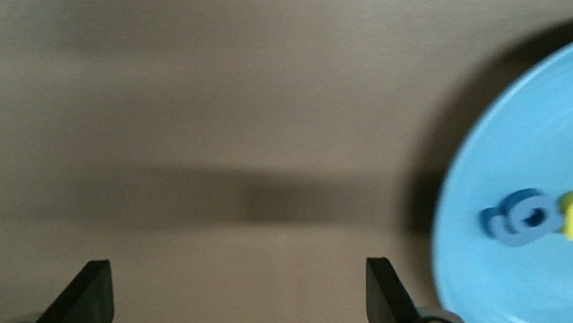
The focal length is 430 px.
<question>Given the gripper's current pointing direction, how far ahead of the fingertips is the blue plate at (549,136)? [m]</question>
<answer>Approximately 0.046 metres</answer>
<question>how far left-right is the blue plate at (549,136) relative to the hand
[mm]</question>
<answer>Right 147 millimetres</answer>
